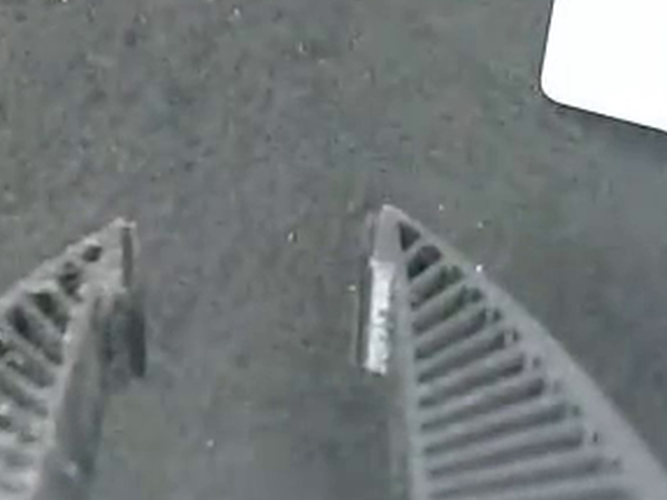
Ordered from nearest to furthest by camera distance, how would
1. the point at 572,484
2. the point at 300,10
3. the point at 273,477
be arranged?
the point at 572,484 → the point at 273,477 → the point at 300,10

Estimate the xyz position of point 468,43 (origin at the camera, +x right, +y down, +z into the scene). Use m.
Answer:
(0.025, -0.038, 0.194)

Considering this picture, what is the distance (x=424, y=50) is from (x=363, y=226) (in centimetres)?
3.7

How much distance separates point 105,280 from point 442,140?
0.083 metres

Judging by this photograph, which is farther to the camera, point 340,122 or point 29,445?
point 340,122

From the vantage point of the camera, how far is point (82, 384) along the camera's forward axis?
11.0 centimetres

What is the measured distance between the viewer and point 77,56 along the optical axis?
18.6cm

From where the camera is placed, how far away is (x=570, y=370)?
0.107 meters

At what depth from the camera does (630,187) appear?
18.8 cm

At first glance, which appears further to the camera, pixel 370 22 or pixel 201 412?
pixel 370 22

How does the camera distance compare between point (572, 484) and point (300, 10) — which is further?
point (300, 10)

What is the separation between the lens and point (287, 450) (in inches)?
6.68

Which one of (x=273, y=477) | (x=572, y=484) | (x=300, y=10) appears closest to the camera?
(x=572, y=484)

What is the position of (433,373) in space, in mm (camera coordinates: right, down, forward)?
(10, 12, 109)

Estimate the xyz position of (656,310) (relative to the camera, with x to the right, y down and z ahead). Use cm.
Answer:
(5.3, 0.9, 18.2)

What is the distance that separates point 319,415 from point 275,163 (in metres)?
0.043

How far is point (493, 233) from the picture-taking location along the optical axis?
183 mm

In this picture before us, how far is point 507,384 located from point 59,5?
0.398 feet

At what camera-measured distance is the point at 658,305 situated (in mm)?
182

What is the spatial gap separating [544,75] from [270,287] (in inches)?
2.50

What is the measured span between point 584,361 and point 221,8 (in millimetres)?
88

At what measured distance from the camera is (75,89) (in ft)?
0.605

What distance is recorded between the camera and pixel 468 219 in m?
0.183
